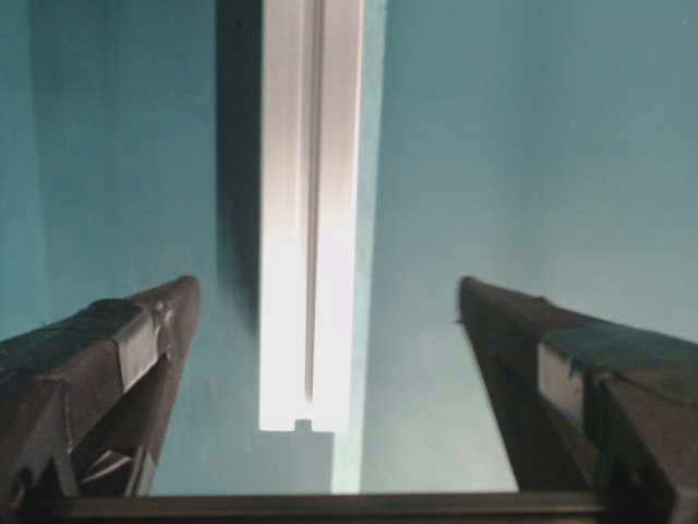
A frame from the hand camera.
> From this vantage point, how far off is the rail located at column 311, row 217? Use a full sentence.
From the viewpoint of this photo, the rail located at column 311, row 217 is 21.2 centimeters away.
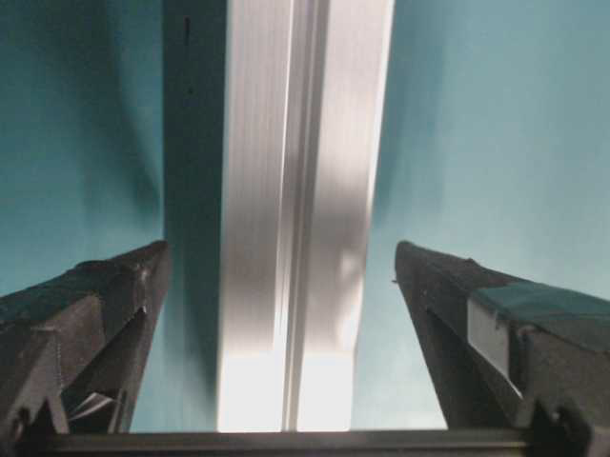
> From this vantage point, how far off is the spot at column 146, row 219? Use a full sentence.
From the viewpoint of this photo, the spot at column 146, row 219 is 16.6 centimeters away.
